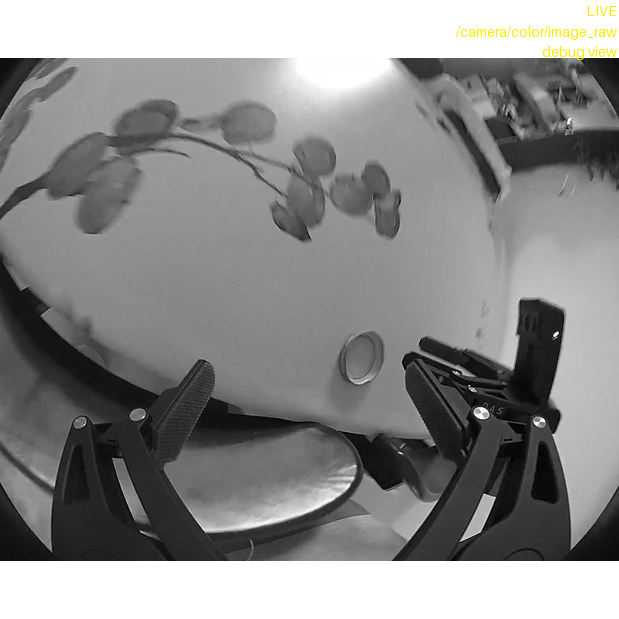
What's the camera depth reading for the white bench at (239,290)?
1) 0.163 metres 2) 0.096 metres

1) 0.163 metres

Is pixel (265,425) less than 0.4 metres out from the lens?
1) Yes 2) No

1) Yes

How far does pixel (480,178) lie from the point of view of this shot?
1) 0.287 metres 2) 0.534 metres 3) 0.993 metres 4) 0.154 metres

2) 0.534 metres

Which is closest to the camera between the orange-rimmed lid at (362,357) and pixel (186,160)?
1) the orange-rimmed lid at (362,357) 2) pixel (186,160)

2) pixel (186,160)

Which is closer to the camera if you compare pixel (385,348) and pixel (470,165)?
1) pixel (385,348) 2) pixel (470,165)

1) pixel (385,348)

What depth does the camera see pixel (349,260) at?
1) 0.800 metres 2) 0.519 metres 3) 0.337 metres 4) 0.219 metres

4) 0.219 metres

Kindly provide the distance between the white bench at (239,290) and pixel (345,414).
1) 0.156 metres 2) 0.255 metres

1) 0.156 metres

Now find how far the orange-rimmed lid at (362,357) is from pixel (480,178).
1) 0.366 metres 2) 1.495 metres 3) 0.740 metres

3) 0.740 metres

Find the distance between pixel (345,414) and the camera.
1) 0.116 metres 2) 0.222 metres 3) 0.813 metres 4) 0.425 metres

2) 0.222 metres

